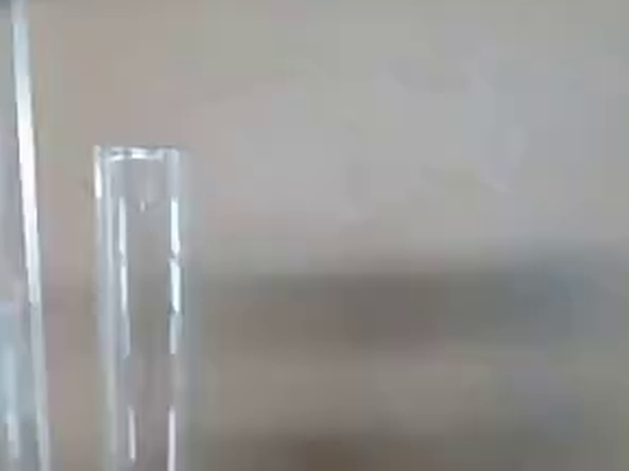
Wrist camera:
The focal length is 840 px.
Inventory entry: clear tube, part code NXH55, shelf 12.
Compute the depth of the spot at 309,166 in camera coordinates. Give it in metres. About 0.32 m.
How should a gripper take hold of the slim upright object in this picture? Gently, since it may break
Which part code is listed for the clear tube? The part code listed is NXH55.
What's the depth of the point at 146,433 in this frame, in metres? About 0.32 m.
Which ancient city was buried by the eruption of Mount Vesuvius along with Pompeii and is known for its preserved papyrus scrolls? Herculaneum
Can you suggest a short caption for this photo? Clear tube against a blurry background
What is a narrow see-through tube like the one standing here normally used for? Holding small amounts of liquid
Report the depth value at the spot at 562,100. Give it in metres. About 0.31 m.
